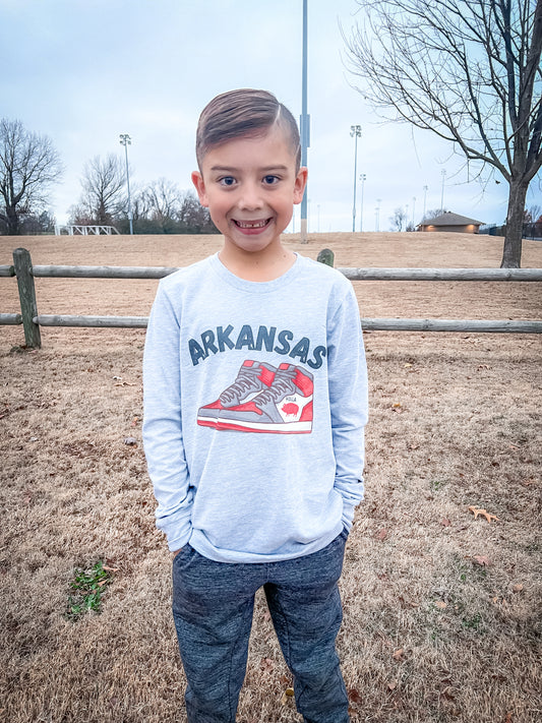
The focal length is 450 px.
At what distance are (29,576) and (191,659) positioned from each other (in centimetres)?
160

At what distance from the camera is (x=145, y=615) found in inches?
83.7

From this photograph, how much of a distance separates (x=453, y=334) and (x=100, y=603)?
24.4 feet

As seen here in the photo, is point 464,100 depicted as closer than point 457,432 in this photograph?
No

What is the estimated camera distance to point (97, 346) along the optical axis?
6.98 meters

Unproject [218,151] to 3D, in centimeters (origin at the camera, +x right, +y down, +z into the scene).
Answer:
(-14, -54, 115)

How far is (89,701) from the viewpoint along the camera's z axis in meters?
1.75

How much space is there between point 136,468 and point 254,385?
8.36ft

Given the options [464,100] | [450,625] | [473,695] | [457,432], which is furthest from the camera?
[464,100]

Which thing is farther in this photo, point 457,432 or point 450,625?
point 457,432

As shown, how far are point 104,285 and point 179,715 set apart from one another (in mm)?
15080

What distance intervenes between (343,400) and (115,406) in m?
3.67

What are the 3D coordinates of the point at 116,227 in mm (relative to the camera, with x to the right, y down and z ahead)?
(-17742, -15408, 51375)

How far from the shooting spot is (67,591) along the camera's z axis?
89.0 inches

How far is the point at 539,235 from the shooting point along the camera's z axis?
43562 mm

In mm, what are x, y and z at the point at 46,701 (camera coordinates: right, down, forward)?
(-877, 1325, 1746)

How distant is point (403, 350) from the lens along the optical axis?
265 inches

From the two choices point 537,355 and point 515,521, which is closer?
point 515,521

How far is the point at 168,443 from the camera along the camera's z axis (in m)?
1.21

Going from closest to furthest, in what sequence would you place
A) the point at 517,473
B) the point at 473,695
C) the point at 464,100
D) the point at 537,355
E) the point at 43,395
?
the point at 473,695 < the point at 517,473 < the point at 43,395 < the point at 537,355 < the point at 464,100

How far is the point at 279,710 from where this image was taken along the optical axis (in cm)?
174

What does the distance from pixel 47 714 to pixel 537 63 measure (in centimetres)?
1394

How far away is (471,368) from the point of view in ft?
18.9
